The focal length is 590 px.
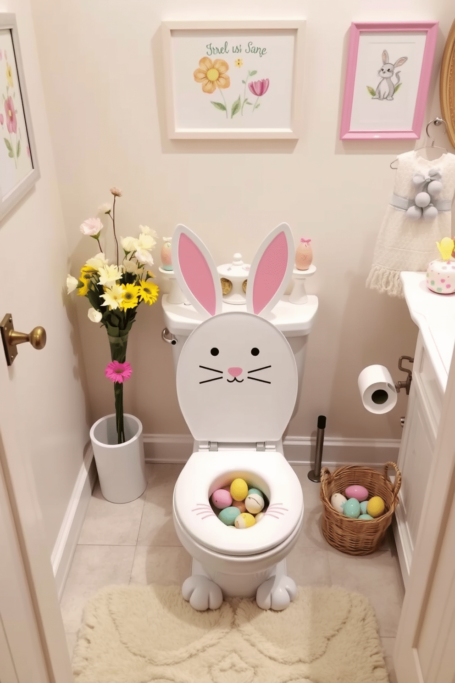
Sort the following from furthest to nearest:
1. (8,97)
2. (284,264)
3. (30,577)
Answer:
(284,264), (8,97), (30,577)

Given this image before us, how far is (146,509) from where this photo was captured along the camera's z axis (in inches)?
84.2

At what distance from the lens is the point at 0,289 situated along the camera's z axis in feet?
3.05

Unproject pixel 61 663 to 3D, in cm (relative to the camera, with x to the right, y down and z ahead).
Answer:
(-36, 69, 127)

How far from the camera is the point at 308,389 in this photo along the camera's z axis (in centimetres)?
216

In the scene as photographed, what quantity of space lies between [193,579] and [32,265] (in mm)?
1042

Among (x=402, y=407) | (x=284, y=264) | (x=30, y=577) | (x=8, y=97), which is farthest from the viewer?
(x=402, y=407)

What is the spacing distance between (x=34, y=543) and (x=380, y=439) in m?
1.49

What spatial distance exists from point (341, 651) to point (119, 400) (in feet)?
3.37

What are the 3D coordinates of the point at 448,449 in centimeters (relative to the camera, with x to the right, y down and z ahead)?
(41, 20, 109)

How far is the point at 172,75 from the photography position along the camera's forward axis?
1.64 meters

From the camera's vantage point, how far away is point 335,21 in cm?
158

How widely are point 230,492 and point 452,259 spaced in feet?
3.14

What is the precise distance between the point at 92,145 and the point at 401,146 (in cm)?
91

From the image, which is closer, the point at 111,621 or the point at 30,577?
the point at 30,577

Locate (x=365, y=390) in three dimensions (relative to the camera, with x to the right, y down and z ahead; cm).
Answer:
(41, 14, 173)

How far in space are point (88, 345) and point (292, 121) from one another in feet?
3.38

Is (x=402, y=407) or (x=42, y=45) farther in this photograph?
(x=402, y=407)

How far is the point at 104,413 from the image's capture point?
2273 millimetres

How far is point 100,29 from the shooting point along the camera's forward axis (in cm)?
161

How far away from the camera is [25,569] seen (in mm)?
1099

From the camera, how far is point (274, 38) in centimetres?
160
